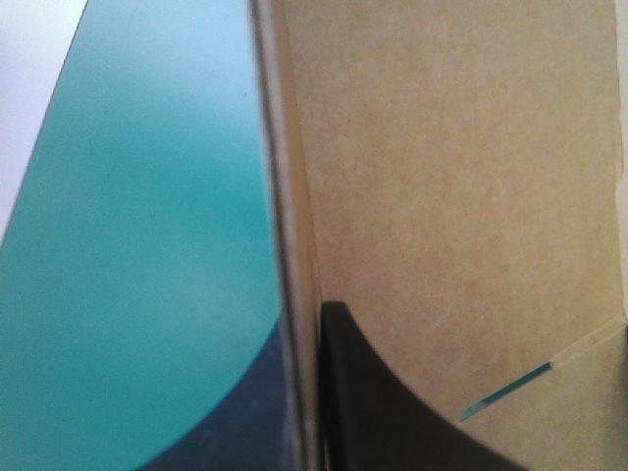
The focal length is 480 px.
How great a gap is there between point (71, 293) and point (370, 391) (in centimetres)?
42.6

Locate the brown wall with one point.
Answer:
(451,176)

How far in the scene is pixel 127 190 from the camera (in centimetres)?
40.9

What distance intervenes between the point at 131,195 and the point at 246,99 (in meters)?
0.13

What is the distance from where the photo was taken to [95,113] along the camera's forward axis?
1.376ft

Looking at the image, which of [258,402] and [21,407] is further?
[21,407]

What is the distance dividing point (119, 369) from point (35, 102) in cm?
25.2

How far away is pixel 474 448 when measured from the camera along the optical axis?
0.204 feet

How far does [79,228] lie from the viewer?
431mm

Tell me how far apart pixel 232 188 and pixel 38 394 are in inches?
11.30

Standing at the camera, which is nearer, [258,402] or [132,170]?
[258,402]

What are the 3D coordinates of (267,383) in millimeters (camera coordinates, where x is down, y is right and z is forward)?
(29, -7, 81)

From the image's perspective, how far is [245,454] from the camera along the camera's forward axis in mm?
61

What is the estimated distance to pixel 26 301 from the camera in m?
0.46

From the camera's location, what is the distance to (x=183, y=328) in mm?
389

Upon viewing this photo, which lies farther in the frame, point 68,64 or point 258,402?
point 68,64

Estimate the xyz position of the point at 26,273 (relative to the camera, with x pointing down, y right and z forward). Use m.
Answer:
(0.058, -0.266, 0.460)

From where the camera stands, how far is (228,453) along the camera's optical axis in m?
0.06
